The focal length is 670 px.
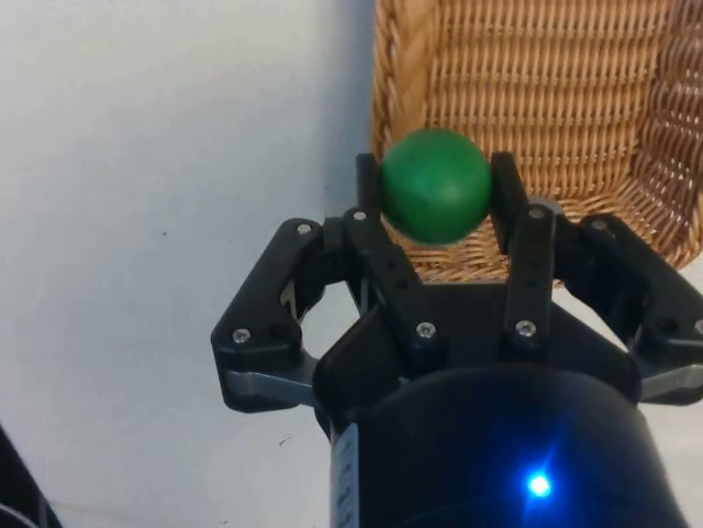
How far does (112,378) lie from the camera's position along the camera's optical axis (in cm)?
52.6

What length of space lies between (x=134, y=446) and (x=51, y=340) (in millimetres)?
126

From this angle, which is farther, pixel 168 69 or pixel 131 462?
pixel 131 462

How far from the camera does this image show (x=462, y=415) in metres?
0.112

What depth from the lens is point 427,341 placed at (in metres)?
0.134

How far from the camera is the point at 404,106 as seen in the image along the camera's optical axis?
0.347 metres

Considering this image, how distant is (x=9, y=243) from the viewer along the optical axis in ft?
1.483

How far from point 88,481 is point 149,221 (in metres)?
0.288

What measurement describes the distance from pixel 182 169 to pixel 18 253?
13.6cm

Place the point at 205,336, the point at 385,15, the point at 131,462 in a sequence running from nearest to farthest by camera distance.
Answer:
1. the point at 385,15
2. the point at 205,336
3. the point at 131,462

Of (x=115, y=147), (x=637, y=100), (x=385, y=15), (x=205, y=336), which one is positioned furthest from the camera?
(x=205, y=336)

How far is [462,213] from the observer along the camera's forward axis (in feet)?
0.672

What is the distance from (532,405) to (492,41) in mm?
291

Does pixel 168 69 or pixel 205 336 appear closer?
pixel 168 69

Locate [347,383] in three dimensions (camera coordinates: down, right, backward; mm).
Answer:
(22, -1, -135)

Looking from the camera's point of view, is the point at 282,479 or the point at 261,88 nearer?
the point at 261,88

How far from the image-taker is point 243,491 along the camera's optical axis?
0.610 m

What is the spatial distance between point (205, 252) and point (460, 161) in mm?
285

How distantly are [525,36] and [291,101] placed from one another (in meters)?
0.135

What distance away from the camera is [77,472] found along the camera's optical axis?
59.3cm

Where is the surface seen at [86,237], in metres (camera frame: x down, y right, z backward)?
(-0.026, -0.178, -0.449)

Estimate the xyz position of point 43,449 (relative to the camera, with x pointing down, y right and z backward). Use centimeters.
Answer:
(14.8, -26.5, -57.5)

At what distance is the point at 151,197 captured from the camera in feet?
1.414
